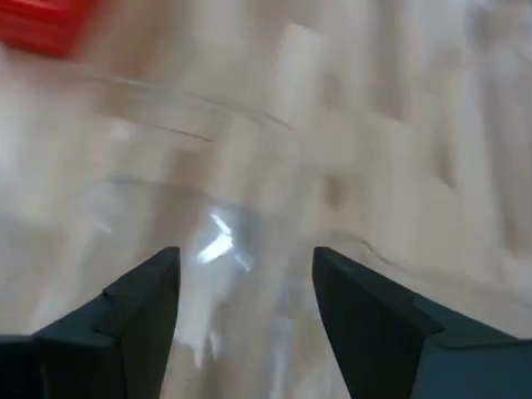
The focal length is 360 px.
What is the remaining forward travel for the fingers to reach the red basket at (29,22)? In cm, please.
Approx. 25.5 centimeters.
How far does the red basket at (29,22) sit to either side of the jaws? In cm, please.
That's 18.0 centimeters left.
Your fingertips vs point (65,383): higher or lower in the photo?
In the photo, the fingertips appear higher than point (65,383).
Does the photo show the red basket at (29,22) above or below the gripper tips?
In the photo, the red basket at (29,22) is above the gripper tips.
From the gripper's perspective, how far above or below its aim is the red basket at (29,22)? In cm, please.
About 9.8 centimeters up.
